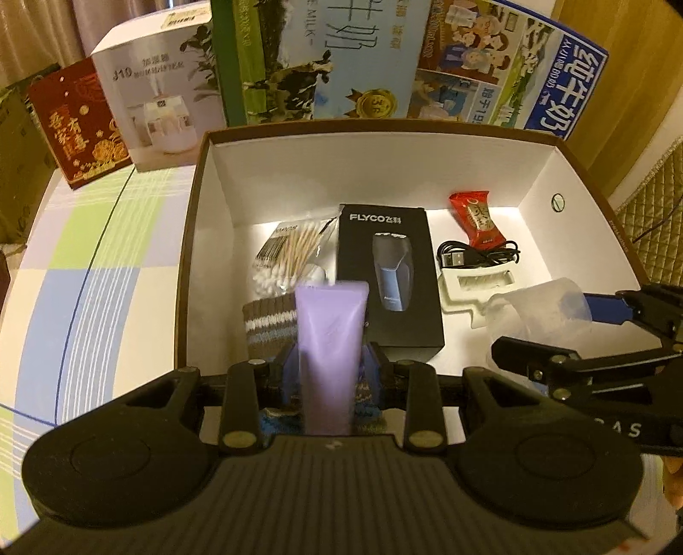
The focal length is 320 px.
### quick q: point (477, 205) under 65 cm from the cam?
yes

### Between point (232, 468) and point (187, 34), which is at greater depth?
point (187, 34)

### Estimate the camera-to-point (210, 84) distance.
25.1 cm

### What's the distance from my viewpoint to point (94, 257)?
26.8 cm

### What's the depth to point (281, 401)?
10.1 cm

